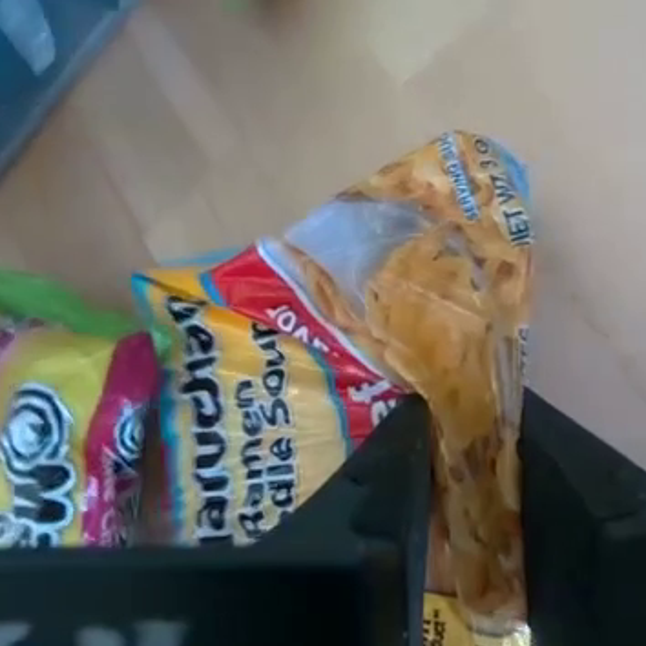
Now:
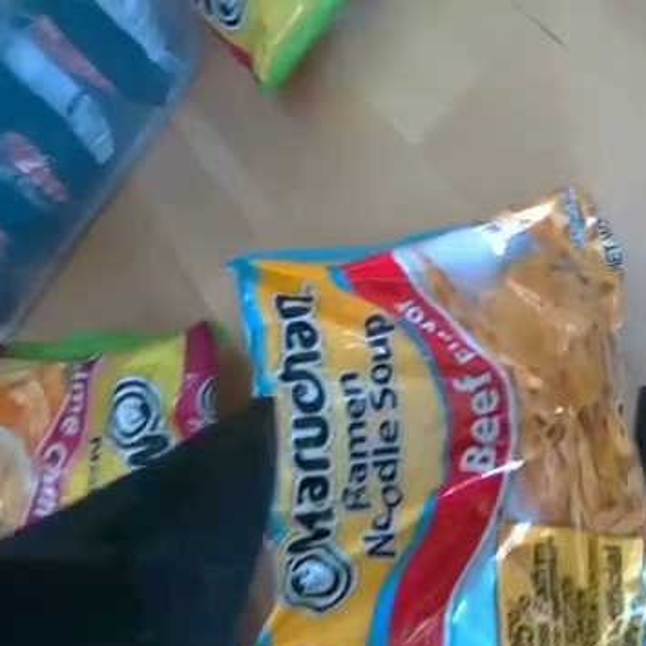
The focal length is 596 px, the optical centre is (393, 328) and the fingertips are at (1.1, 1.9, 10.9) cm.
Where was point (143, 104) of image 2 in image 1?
[89, 5]
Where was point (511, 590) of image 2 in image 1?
out of view
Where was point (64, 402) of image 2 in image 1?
out of view
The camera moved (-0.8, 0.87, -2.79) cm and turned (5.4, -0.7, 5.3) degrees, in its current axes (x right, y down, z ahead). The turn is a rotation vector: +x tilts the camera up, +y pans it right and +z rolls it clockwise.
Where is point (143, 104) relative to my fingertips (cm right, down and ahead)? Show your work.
Match in image 1: (89, 5)
Lens distortion: small
Without the rotation = (89, 5) rotated by (-5.4, 0.7, -5.3) degrees = (86, 103)
Disparity in x = 86 - 143 = -57 px
Pixels from centre = 86 - 393 = -307 px
Depth = (focal length × move right - pixels from centre × move ahead) / disparity = (596 × (-0.8) - (-307) × (-2.79)) / (-57) = (-476.8 - 856.53) / (-57) = -1333.33 / (-57) = 23.4 cm
Right of the camera = (x - centre x) × depth / focal length = (143 - 393) × 23.4 / 596 = -9.8 cm
Down from the camera = (y - centre y) × depth / focal length = (104 - 328) × 23.4 / 596 = -8.8 cm
From the fingertips = (right, down, depth) - fingertips = (-9.8, -8.8, 23.4) - (1.1, 1.9, 10.9) = (-10.9, -10.7, 12.5) cm
Would closing now pinch that exact spot? no
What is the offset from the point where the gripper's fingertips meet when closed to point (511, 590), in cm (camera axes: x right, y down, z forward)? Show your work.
Match in image 1: out of view, so can't triangulate
Estimated depth ≈ 12.4 cm
Right of the camera = (x - centre x) × depth / focal length = (511 - 393) × 12.4 / 596 = 2.5 cm
Down from the camera = (y - centre y) × depth / focal length = (590 - 328) × 12.4 / 596 = 5.5 cm
From the fingertips = (right, down, depth) - fingertips = (2.5, 5.5, 12.4) - (1.1, 1.9, 10.9) = (1.4, 3.6, 1.5) cm
Would closing now pinch that exact spot? no
